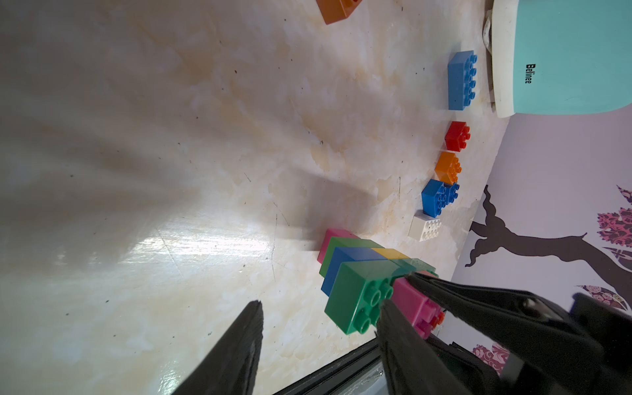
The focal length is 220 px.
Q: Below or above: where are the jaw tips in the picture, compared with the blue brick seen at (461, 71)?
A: below
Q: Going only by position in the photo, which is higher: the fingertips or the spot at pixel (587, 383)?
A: the fingertips
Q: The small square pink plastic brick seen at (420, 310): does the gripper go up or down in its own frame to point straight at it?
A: down
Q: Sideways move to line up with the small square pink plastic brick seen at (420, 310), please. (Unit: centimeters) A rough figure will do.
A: right: 6
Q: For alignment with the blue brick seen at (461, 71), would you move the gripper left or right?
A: right
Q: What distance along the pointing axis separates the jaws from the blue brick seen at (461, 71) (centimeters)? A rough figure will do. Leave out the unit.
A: 25
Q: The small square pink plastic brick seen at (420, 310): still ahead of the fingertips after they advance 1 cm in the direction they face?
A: yes
